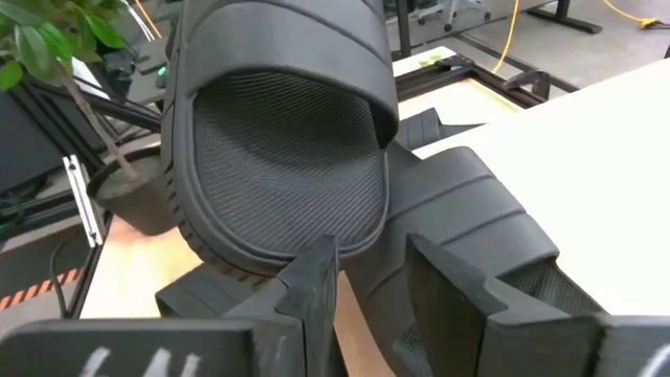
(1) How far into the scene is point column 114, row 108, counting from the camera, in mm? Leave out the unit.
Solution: 541
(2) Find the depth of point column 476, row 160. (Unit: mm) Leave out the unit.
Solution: 186
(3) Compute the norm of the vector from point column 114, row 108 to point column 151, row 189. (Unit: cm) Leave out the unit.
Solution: 17.0
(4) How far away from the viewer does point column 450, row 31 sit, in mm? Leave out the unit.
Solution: 3421
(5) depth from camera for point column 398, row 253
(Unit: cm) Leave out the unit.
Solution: 16.4
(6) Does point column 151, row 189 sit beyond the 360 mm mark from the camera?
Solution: yep
